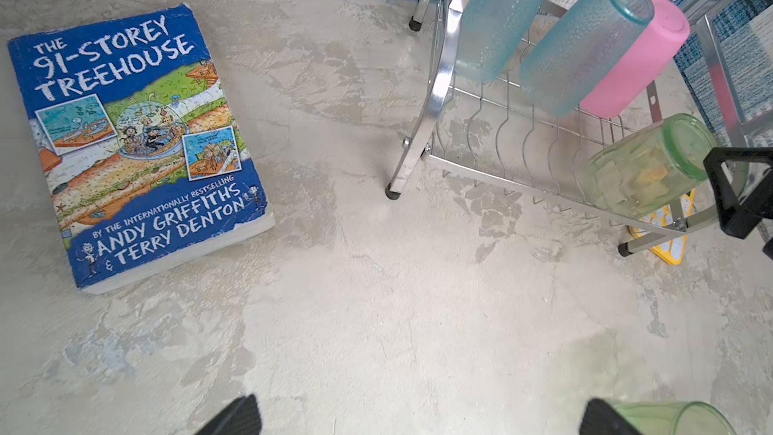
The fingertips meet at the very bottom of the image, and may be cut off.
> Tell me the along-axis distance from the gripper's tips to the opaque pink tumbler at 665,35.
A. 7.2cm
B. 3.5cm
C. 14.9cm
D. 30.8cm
D
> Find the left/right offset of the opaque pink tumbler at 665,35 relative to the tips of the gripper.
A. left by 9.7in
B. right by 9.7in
B
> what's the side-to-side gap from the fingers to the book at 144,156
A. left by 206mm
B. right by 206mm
A
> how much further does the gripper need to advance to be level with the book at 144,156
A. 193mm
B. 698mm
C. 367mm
A
